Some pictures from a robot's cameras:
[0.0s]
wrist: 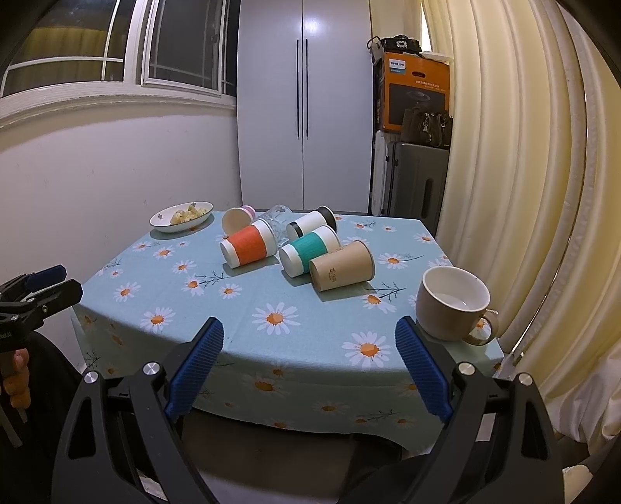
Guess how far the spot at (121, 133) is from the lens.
0.612 m
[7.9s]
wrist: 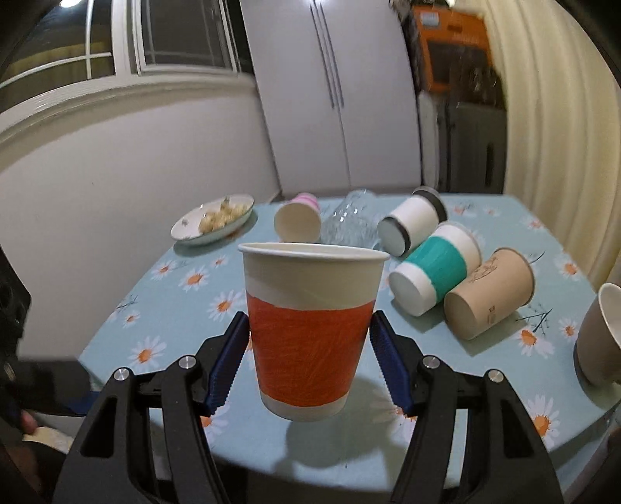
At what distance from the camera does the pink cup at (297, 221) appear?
0.360 m
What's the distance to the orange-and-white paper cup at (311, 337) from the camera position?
0.095 m
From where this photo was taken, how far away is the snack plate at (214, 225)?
0.455 m
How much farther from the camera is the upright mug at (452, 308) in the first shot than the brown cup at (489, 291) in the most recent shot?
0.064 m
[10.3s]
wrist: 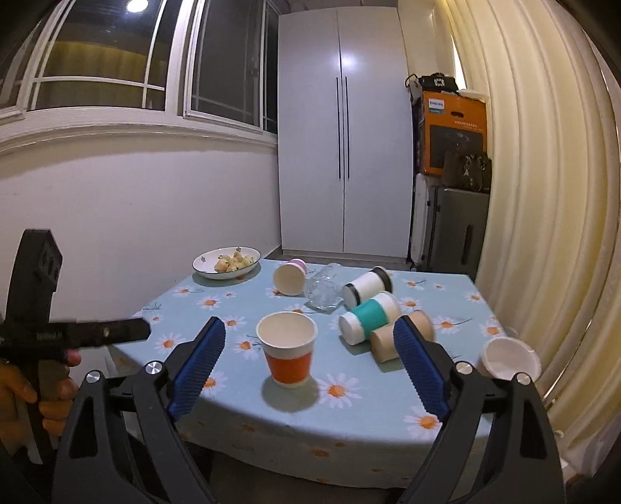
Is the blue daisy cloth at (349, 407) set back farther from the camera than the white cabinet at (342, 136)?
No
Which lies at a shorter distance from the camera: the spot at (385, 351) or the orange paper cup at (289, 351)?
The orange paper cup at (289, 351)
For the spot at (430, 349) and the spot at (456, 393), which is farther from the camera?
The spot at (430, 349)
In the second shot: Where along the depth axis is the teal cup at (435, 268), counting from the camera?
0.202 m
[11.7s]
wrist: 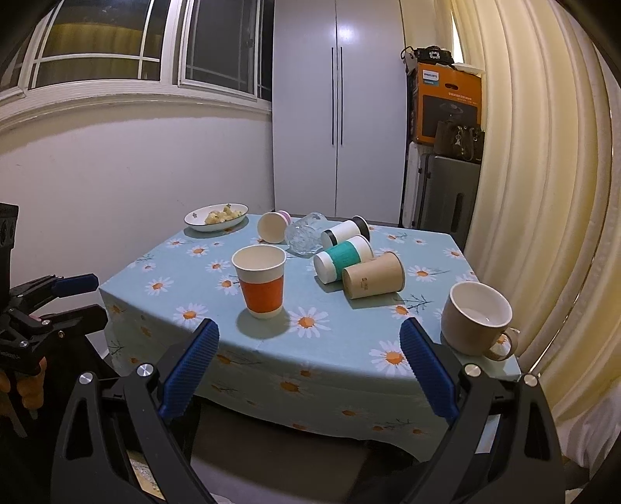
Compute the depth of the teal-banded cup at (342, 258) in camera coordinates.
0.397 m
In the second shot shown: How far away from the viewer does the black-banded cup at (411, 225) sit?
0.285 m
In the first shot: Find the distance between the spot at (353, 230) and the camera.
0.585 m
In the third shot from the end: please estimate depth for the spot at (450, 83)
0.797 m
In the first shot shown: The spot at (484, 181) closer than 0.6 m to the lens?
No
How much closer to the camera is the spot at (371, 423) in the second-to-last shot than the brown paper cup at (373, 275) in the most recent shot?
0.123 m
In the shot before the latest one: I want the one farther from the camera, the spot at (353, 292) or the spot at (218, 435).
The spot at (353, 292)
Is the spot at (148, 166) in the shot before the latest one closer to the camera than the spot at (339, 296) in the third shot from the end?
No
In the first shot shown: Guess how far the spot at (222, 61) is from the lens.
1.179 m
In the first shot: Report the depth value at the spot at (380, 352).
0.263 m
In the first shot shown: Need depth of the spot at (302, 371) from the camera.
0.256 m
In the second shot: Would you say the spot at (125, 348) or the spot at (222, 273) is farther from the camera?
The spot at (222, 273)
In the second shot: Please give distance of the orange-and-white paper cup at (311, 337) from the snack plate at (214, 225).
0.419 m
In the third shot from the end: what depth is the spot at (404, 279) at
0.210 m
